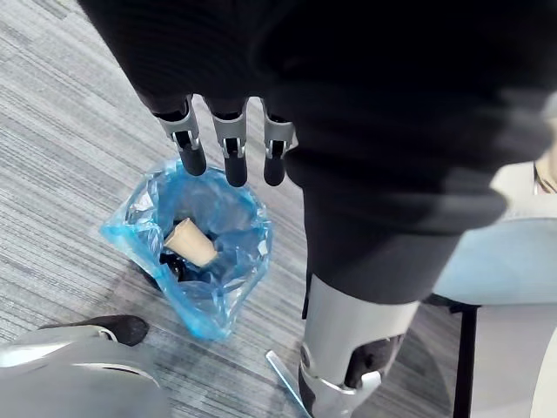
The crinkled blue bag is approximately 28.2 cm in width.
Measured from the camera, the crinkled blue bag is 48.3 cm away.
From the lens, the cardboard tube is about 51.5 cm away.
